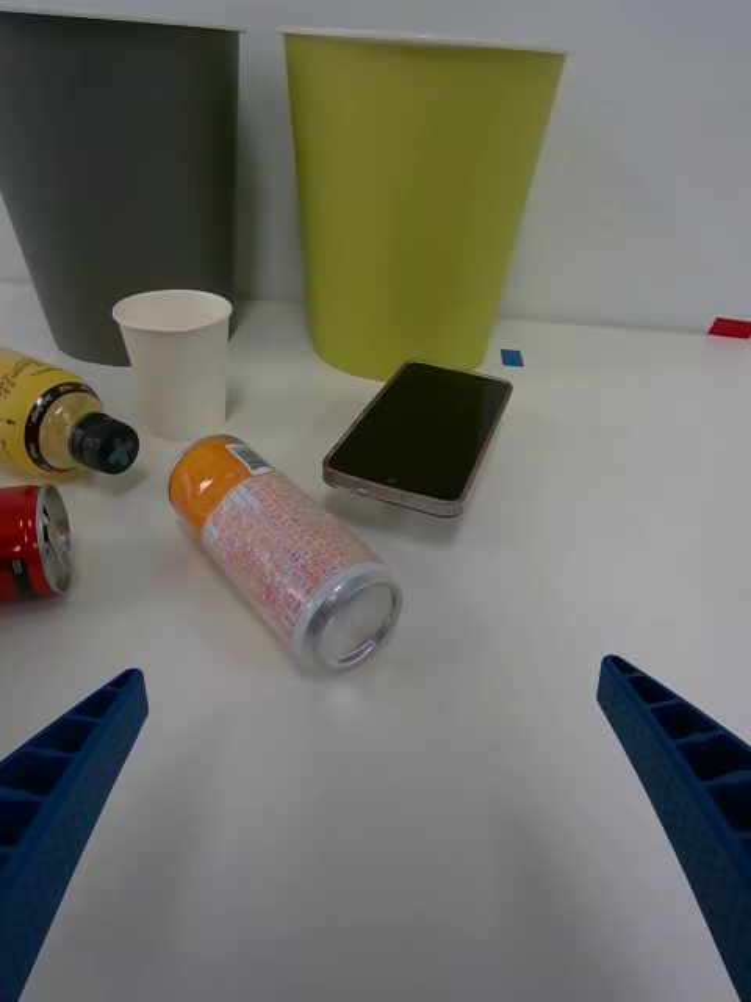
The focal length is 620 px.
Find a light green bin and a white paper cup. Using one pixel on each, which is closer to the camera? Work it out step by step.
Light green bin: pixel (416, 198), depth ≈ 41.1 cm
White paper cup: pixel (174, 360), depth ≈ 37.1 cm
Comparison: 37.1 < 41.1
Closer: white paper cup
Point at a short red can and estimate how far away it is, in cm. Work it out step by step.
Position in the image: (28, 540)
Edges: (35, 486), (35, 598)
Size in the image = 598 - 486 = 112 px
Physical size ≈ 5.2 cm
Depth = focal length * physical size / size in the image = 620 * 5.2 / 112 = 28.8 cm
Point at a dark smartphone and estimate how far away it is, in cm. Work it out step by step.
Position in the image: (420, 437)
Edges: (358, 415), (486, 454)
Size in the image = sqrt((486 - 358)^2 + (454 - 415)^2) = 134 px
Physical size ≈ 8.1 cm
Depth = focal length * physical size / size in the image = 620 * 8.1 / 134 = 37.5 cm
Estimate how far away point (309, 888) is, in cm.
19.8
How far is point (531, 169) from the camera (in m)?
0.442
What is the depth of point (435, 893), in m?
0.199
